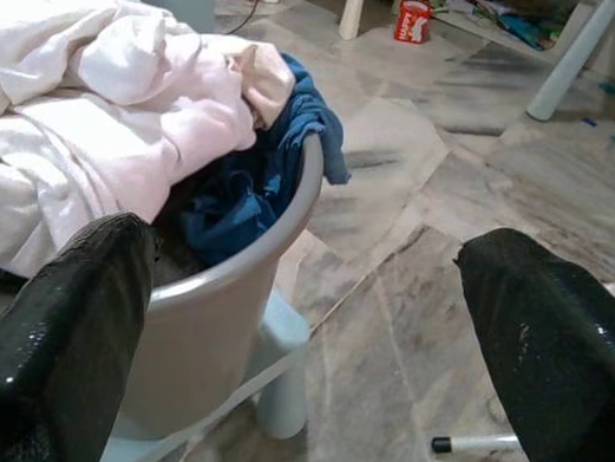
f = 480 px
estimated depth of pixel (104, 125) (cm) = 25.8
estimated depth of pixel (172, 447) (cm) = 54.2
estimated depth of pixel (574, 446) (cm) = 6.7
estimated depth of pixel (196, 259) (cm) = 35.4
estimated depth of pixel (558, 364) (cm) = 7.0
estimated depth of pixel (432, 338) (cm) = 101.2
